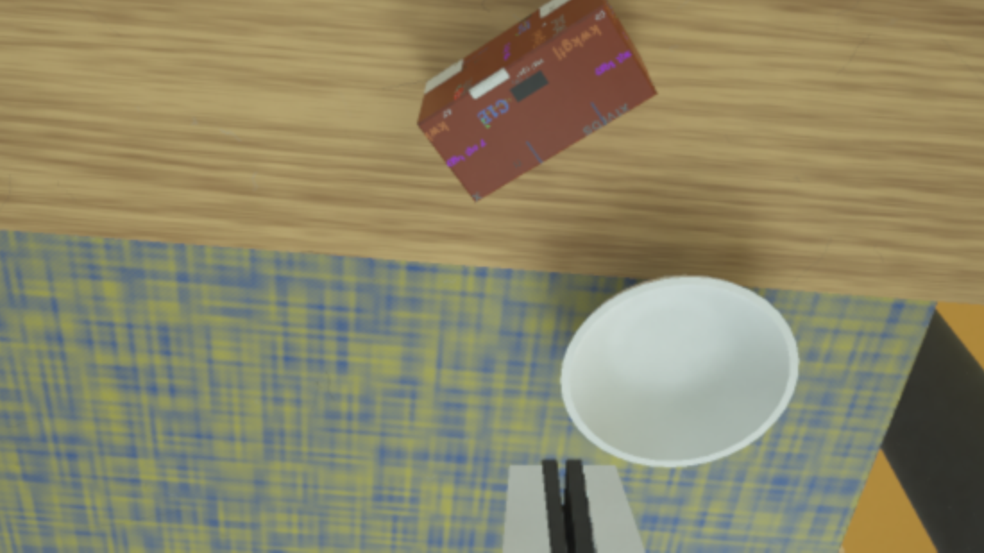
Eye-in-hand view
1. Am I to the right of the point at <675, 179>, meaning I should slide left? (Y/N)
N.
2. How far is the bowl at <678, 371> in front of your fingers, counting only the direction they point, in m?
About 0.193 m.
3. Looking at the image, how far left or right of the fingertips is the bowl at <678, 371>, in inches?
Right 2.7 in.
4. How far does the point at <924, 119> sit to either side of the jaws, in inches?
Right 5.6 in.
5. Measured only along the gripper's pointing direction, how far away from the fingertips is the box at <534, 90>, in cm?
About 15.9 cm.
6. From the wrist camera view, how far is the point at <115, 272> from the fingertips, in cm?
About 26.9 cm.
